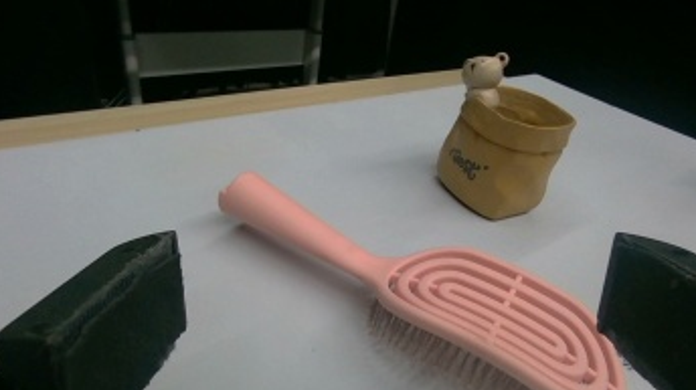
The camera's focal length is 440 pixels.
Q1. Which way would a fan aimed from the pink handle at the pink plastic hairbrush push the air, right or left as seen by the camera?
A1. right

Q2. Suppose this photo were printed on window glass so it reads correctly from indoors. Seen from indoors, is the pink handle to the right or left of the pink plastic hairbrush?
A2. left

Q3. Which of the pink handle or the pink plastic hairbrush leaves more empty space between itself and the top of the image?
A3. the pink plastic hairbrush

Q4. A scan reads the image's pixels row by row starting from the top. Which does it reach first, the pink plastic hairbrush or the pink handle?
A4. the pink handle

